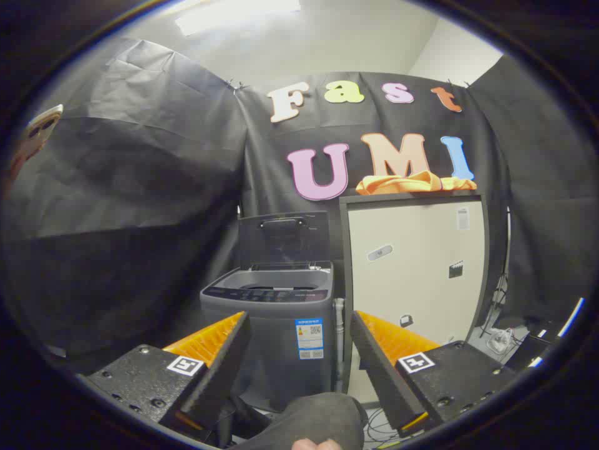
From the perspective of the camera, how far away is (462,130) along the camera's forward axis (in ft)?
2.46

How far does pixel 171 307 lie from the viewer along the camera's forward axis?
1.696 feet

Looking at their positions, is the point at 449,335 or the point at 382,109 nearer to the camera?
the point at 449,335

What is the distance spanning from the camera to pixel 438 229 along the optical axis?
367 millimetres

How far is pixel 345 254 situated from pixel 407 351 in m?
0.34

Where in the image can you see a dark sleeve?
(316, 415)

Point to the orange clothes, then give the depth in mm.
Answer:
(412,182), 370 mm

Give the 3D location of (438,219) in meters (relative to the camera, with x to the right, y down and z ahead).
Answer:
(0.297, -0.016, 0.367)

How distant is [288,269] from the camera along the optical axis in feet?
2.40

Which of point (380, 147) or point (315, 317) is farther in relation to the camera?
point (380, 147)

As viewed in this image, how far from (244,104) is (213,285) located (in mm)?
1131

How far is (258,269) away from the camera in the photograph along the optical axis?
753mm

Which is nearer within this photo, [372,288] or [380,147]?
[372,288]

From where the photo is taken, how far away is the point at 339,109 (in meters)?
0.89

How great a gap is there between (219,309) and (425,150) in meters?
1.11

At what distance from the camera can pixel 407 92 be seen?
0.82 metres

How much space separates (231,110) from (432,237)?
1.11 m

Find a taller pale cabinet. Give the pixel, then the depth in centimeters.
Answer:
(415,269), 37.7 centimeters

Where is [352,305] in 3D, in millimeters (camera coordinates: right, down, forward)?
(113, 200, 400)

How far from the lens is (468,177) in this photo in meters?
0.76

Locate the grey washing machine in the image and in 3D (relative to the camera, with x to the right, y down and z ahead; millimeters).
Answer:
(275, 331), at (-64, 313, 459)
